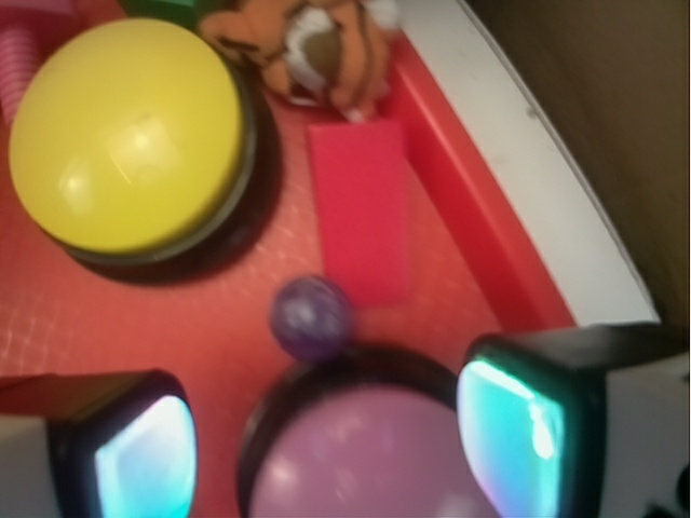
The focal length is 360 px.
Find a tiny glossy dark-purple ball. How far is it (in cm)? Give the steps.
Position in the image: (311, 315)
Edges: (280, 288), (341, 349)
Size in the image = sqrt((341 - 280)**2 + (349 - 288)**2) = 86 px
True size ~ 2.6 cm
Depth = focal length * true size / size in the image = 360 * 2.6 / 86 = 10.9 cm
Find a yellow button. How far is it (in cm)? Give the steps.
Position in the image: (124, 134)
Edges: (38, 225), (213, 50)
Size in the image = sqrt((213 - 38)**2 + (225 - 50)**2) = 247 px
True size ~ 6.9 cm
Depth = focal length * true size / size in the image = 360 * 6.9 / 247 = 10.1 cm
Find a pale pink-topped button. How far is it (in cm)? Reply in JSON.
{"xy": [362, 459], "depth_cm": 9.3}
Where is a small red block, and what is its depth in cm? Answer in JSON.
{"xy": [356, 206], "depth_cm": 11.4}
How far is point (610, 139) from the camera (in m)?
0.126
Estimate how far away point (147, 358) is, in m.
0.123
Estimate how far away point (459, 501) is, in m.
0.093
